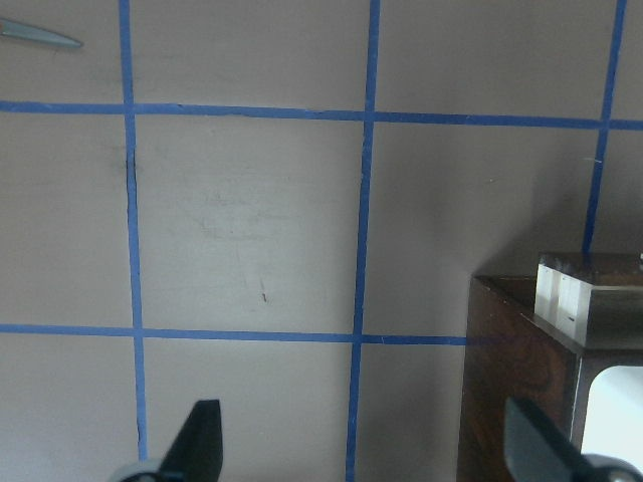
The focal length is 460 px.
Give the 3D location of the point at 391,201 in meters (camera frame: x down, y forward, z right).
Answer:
(-0.041, 0.486, 0.068)

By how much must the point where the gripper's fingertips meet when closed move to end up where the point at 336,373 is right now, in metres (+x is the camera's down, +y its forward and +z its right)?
(0.090, 0.360, 0.000)

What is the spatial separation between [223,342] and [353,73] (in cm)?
31.6

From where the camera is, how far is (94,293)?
501mm

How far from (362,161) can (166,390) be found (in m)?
0.334

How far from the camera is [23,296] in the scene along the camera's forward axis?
1.642 ft

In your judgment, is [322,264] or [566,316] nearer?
[566,316]

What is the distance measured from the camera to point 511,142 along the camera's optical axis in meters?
0.476

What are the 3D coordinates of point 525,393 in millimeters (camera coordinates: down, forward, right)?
(125, 378, 163)

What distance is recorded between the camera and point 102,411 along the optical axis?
0.527 metres

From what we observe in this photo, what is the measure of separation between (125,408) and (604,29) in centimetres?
64.6

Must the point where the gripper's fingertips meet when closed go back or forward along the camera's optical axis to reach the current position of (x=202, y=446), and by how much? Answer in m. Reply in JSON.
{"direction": "back", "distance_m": 0.037}

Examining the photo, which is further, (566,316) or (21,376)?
(21,376)

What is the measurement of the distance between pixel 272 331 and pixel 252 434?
127 mm

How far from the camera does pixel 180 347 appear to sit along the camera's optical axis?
0.513 m

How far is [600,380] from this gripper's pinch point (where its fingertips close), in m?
0.225

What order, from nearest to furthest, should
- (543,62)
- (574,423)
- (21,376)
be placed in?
(574,423), (543,62), (21,376)

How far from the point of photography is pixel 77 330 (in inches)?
20.01

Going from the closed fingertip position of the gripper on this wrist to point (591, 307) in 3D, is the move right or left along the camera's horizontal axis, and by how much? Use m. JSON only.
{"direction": "right", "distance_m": 0.176}

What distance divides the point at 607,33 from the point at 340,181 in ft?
0.988

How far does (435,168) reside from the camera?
0.480 m

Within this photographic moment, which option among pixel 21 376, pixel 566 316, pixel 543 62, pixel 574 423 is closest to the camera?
pixel 574 423

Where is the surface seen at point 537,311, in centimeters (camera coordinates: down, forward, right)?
(6.0, 38.7, 17.6)

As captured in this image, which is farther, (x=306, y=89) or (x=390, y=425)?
(x=390, y=425)

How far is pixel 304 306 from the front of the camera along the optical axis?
506 millimetres

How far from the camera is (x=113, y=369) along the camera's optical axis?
517 mm

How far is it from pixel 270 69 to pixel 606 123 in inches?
13.58
